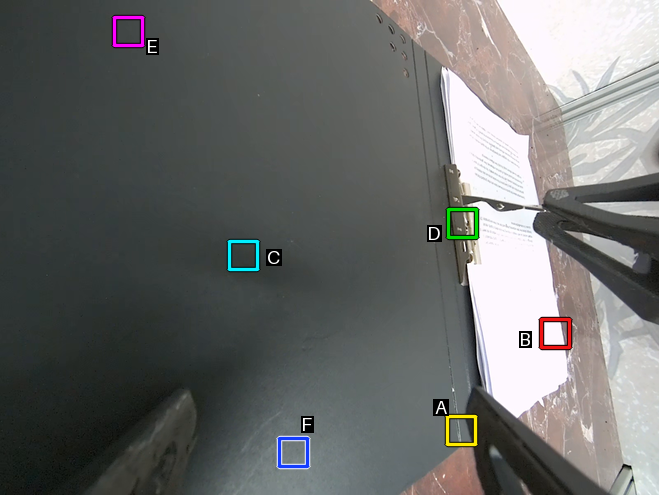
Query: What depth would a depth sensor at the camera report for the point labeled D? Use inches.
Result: 9.3 inches.
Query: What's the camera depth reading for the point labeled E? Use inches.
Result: 4.0 inches.
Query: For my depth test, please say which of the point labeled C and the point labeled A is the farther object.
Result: The point labeled A.
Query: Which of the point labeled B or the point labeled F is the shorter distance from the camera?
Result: The point labeled F.
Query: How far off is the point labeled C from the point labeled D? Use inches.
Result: 7.6 inches.
